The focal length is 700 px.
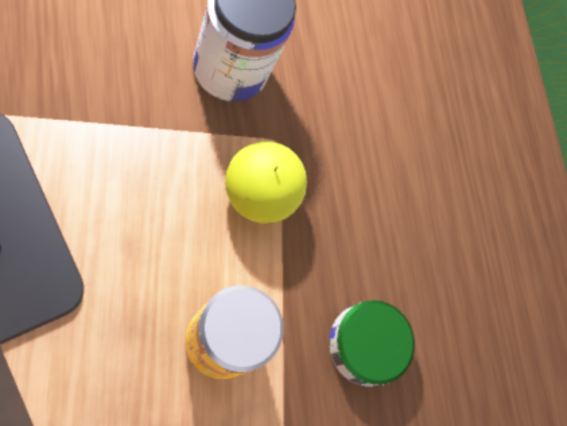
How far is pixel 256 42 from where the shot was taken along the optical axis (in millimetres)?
666

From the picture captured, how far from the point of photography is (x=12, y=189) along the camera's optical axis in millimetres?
695

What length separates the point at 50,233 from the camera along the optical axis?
692 mm

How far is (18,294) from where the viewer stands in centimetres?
67.0

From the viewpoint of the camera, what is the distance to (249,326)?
0.613 metres

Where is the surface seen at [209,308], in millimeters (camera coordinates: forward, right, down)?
(610, -63, 81)

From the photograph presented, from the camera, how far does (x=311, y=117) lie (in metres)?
0.809

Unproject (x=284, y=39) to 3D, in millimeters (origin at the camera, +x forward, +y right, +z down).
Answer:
(684, 1, -169)

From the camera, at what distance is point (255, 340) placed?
0.611 m

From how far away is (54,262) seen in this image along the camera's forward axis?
68.6 cm

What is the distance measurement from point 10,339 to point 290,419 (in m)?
0.276

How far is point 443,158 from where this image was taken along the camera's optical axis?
2.748ft

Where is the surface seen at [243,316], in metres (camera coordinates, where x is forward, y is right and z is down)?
(0.614, -0.035, 0.089)
